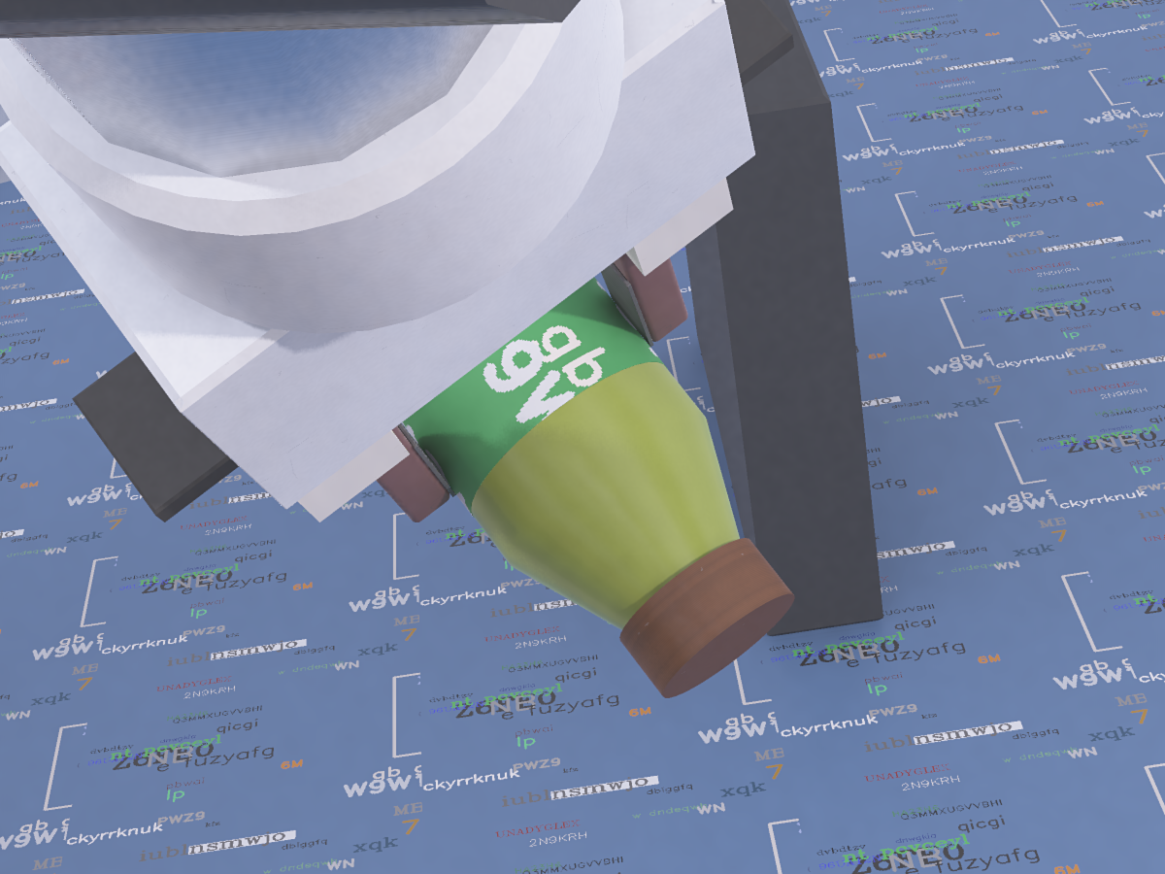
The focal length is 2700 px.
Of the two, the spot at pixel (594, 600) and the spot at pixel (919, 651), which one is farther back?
spot at pixel (919, 651)
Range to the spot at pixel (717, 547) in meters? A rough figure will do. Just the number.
0.5
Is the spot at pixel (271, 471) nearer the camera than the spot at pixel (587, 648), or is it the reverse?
spot at pixel (271, 471)
